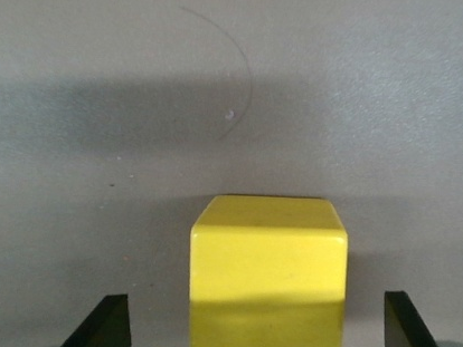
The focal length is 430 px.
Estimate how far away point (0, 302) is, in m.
0.180
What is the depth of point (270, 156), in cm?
17.7
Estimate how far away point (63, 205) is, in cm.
17.7
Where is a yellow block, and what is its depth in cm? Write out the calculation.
Location: (268, 256)
Opposite edges: (190, 282), (345, 288)
Size in the image = √((345 − 190)² + (288 − 282)²) = 155 px
True size ≈ 4.8 cm
Depth = focal length × true size / size in the image = 430 × 4.8 / 155 = 13.3 cm
